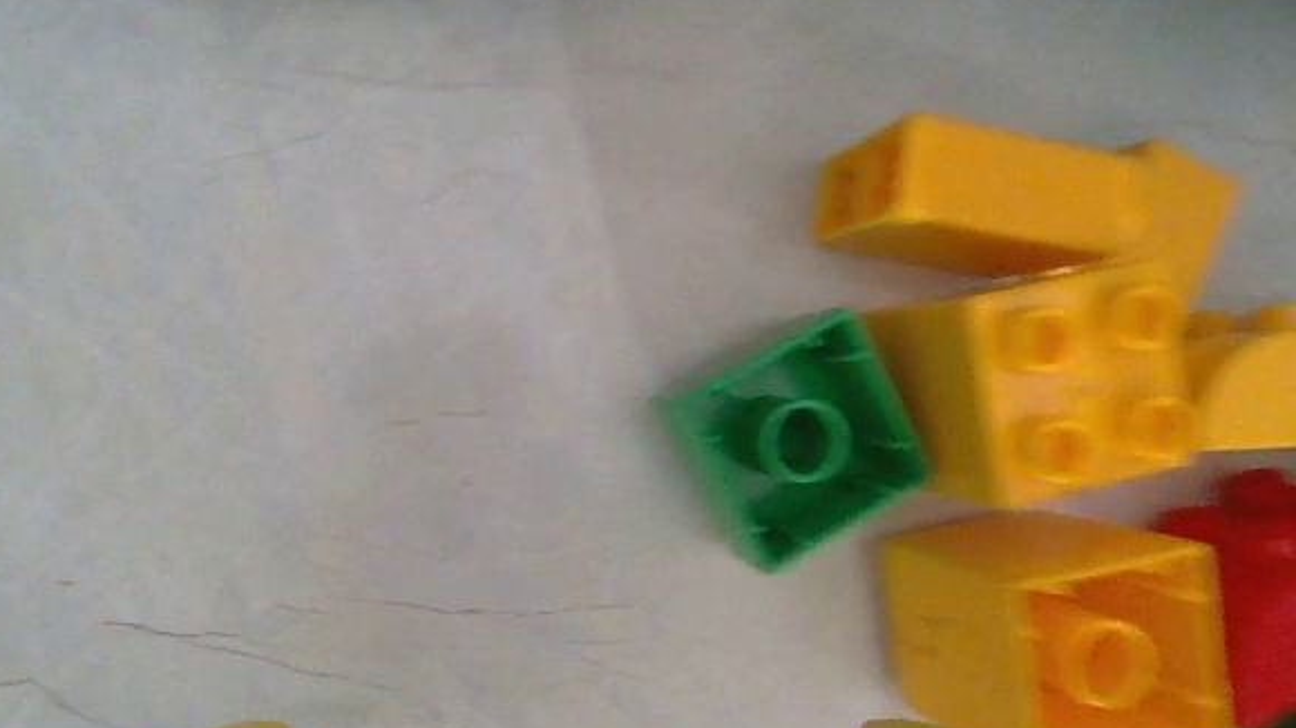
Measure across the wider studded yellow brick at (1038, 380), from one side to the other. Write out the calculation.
Physical size ≈ 3.1 cm
Edges: (1018, 284), (1062, 492)
Size in the image = √((1062 − 1018)² + (492 − 284)²) = 213 px
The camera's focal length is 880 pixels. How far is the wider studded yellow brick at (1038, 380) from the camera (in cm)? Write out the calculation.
Distance from the camera = focal length × physical size / size in the image = 880 × 3.1 / 213 = 12.8 cm
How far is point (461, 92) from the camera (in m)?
0.15
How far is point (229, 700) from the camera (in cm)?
15.0
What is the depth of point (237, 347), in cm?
14.6
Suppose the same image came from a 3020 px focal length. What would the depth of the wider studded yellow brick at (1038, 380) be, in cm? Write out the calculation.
Distance from the camera = focal length × physical size / size in the image = 3020 × 3.1 / 213 = 44.0 cm
